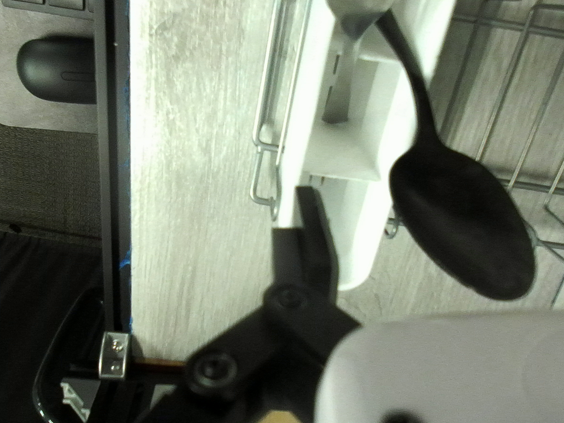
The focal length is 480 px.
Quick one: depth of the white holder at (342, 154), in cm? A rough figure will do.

24 cm

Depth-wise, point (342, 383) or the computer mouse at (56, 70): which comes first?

Point (342, 383)

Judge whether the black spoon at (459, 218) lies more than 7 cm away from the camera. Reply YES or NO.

YES

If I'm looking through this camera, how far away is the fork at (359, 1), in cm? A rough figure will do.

17 cm

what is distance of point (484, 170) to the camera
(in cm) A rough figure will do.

17 cm

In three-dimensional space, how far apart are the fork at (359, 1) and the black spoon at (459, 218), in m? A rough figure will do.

0.08 m

